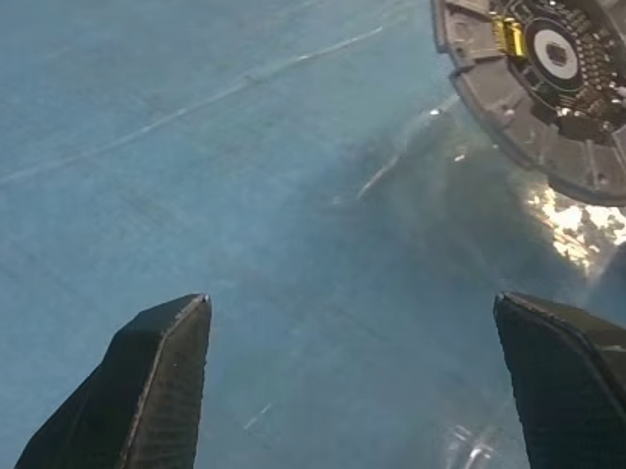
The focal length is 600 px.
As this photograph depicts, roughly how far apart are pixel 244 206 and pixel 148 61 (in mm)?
106

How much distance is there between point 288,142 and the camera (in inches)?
9.14

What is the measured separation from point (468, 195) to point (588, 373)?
0.148 meters

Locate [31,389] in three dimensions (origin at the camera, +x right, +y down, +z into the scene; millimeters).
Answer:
(-73, 40, 148)

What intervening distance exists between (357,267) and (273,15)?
0.175 meters

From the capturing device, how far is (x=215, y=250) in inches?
7.40

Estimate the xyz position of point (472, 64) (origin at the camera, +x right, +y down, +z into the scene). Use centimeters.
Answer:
(4.2, -4.5, 16.0)

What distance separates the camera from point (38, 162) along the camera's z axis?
0.698 feet

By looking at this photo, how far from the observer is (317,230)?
0.199 metres

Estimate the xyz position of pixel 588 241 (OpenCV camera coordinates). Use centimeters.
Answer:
(9.3, 0.3, 20.4)

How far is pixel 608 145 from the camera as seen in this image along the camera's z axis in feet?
0.567

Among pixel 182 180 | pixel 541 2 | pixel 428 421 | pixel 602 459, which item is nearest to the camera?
pixel 602 459

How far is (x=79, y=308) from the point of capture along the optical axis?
16.8cm

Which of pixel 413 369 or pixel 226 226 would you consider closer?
pixel 413 369

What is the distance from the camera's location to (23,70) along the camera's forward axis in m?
0.254

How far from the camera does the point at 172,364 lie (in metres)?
0.080

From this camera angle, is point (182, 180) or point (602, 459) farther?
point (182, 180)

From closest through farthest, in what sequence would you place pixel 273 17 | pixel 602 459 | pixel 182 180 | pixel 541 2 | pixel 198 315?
pixel 602 459, pixel 198 315, pixel 541 2, pixel 182 180, pixel 273 17

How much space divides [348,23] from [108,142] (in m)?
0.147

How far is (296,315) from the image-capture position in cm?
17.2

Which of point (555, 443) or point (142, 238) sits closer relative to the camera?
point (555, 443)

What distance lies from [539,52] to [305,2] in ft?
0.581

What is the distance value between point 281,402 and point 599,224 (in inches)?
5.18
